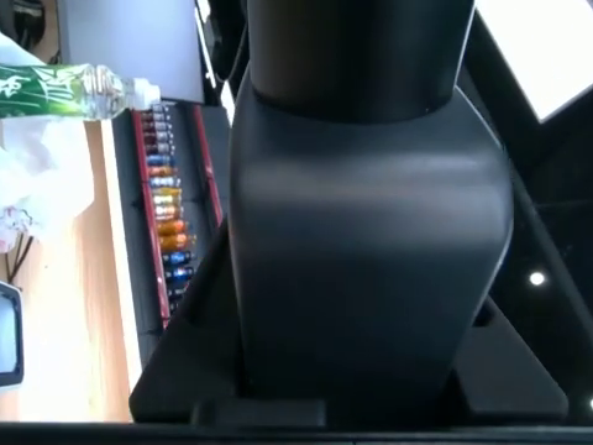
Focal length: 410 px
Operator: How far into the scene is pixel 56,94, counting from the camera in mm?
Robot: 465
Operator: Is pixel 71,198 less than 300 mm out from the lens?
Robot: no
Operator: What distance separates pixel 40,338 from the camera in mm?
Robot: 673
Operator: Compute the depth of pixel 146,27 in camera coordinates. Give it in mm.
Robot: 924
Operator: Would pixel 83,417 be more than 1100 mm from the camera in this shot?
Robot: no
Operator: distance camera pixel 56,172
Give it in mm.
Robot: 583
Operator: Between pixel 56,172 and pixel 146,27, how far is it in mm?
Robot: 505
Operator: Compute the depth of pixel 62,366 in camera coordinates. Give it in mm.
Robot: 666
